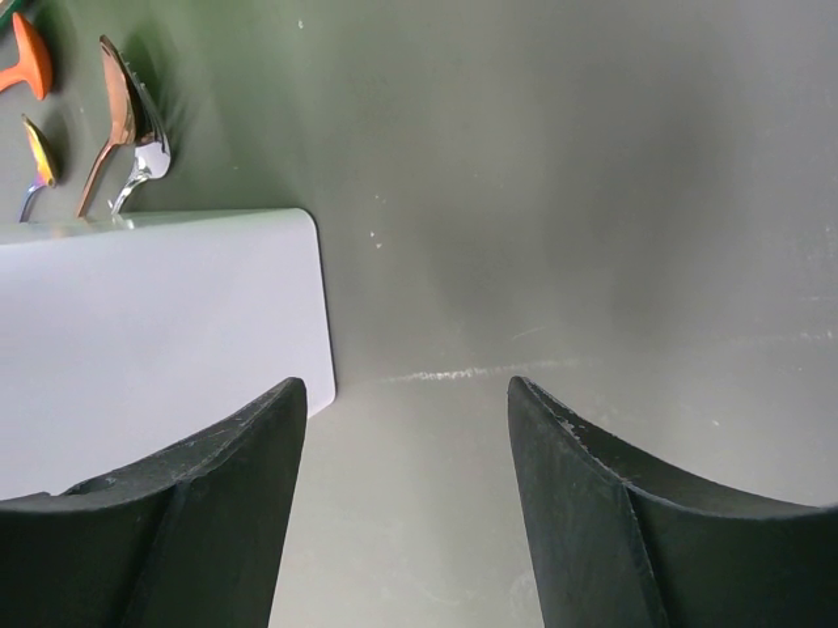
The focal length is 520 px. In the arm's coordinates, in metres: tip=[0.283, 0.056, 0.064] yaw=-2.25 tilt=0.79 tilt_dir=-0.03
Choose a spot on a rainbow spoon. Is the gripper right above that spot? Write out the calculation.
Rainbow spoon: pixel (45, 177)
Spot straight below the gripper: (480, 340)
Offset right in the image ≈ -0.279 m
Offset up in the image ≈ 0.057 m
Image right, in the arm's axes = (cos(yaw), sin(yaw)) = (cos(-2.25), sin(-2.25)) = (-0.628, -0.778)
Image up, in the arm's axes = (-sin(yaw), cos(yaw)) = (0.778, -0.628)
Move = offset right * image right + offset up * image up = -0.279 * (-0.628, -0.778) + 0.057 * (0.778, -0.628) = (0.220, 0.181) m
Goal = tip + move = (0.283, 0.056) + (0.220, 0.181) = (0.503, 0.237) m
Distance to move = sqrt(0.220^2 + 0.181^2) = 0.285 m
Lined up (within 0.02 m)? 0.285 >= 0.02, so no
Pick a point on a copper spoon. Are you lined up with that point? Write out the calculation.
Copper spoon: pixel (123, 98)
Spot straight below the gripper: (480, 340)
Offset right in the image ≈ -0.183 m
Offset up in the image ≈ 0.094 m
Image right, in the arm's axes = (cos(yaw), sin(yaw)) = (cos(-2.25), sin(-2.25)) = (-0.628, -0.778)
Image up, in the arm's axes = (-sin(yaw), cos(yaw)) = (0.778, -0.628)
Move = offset right * image right + offset up * image up = -0.183 * (-0.628, -0.778) + 0.094 * (0.778, -0.628) = (0.188, 0.083) m
Goal = tip + move = (0.283, 0.056) + (0.188, 0.083) = (0.471, 0.139) m
Distance to move = sqrt(0.188^2 + 0.083^2) = 0.206 m
Lined up (within 0.02 m)? 0.206 >= 0.02, so no
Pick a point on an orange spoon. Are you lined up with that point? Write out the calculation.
Orange spoon: pixel (33, 68)
Spot straight below the gripper: (480, 340)
Offset right in the image ≈ -0.252 m
Offset up in the image ≈ 0.113 m
Image right, in the arm's axes = (cos(yaw), sin(yaw)) = (cos(-2.25), sin(-2.25)) = (-0.628, -0.778)
Image up, in the arm's axes = (-sin(yaw), cos(yaw)) = (0.778, -0.628)
Move = offset right * image right + offset up * image up = -0.252 * (-0.628, -0.778) + 0.113 * (0.778, -0.628) = (0.246, 0.125) m
Goal = tip + move = (0.283, 0.056) + (0.246, 0.125) = (0.529, 0.181) m
Distance to move = sqrt(0.246^2 + 0.125^2) = 0.276 m
Lined up (within 0.02 m)? 0.276 >= 0.02, so no
